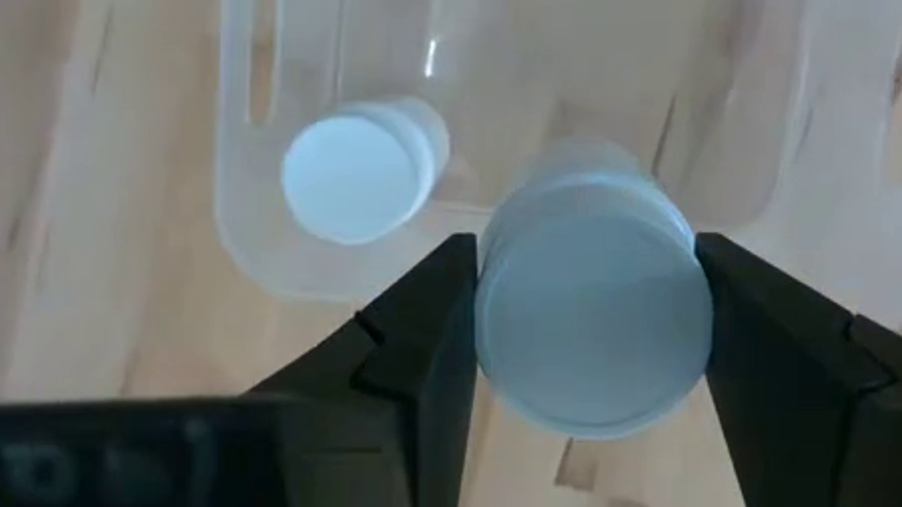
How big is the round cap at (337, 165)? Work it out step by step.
True size ≈ 3.5 cm
Opposite edges: (303, 131), (396, 225)
Size in the image = √((396 − 303)² + (225 − 131)²) = 132 px
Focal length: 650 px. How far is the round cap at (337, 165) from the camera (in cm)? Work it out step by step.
Depth = focal length × true size ÷ size in the image = 650 × 3.5 ÷ 132 = 17.2 cm
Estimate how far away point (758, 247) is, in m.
0.265
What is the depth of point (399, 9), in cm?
24.3
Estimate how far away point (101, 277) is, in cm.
25.0
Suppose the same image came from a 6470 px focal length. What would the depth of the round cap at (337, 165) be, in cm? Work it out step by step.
Depth = focal length × true size ÷ size in the image = 6470 × 3.5 ÷ 132 = 171.6 cm
